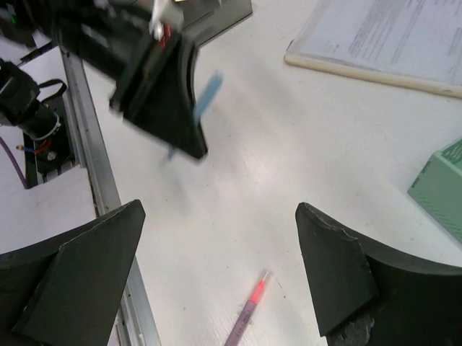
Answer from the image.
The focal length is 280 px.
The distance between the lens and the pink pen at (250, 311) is 31.7 centimetres.
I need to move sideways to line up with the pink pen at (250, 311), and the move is 2.8 centimetres to the right.
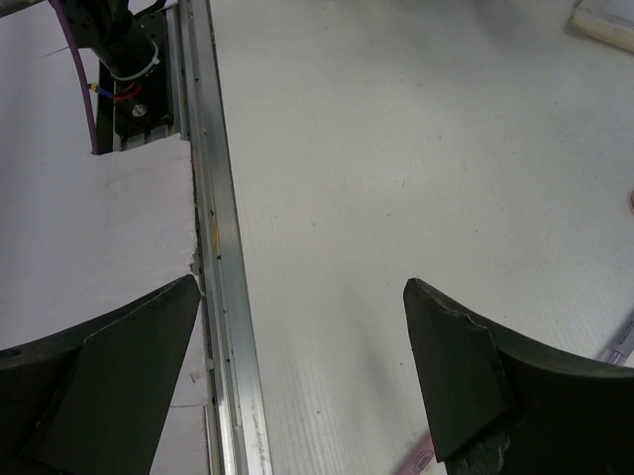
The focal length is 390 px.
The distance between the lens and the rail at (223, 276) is 35.5 centimetres.
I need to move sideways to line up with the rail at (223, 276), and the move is 8.0 centimetres to the left.
